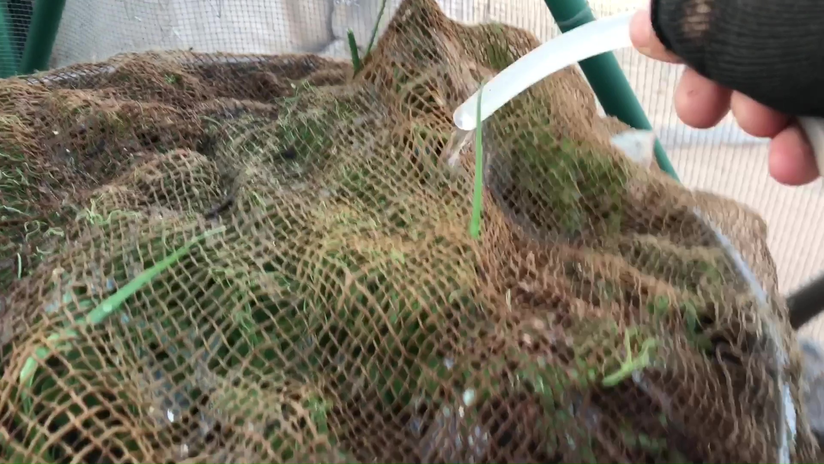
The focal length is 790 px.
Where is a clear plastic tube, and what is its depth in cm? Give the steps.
Pixel: (546, 64)
Opposite edges: (454, 117), (634, 11)
Size in pixels = √((634 − 454)² + (117 − 11)²) = 209 px
True size ≈ 8.3 cm
Distance from the camera = focal length × true size / size in pixels = 790 × 8.3 / 209 = 31.4 cm
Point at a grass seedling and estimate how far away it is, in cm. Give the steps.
Pixel: (108, 306)
Opposite edges: (19, 376), (223, 227)
Size in pixels = √((223 − 19)² + (376 − 227)²) = 253 px
True size ≈ 8.1 cm
Distance from the camera = focal length × true size / size in pixels = 790 × 8.1 / 253 = 25.3 cm
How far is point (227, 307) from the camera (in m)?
0.271
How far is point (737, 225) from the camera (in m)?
0.333
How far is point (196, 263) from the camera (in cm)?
28.0
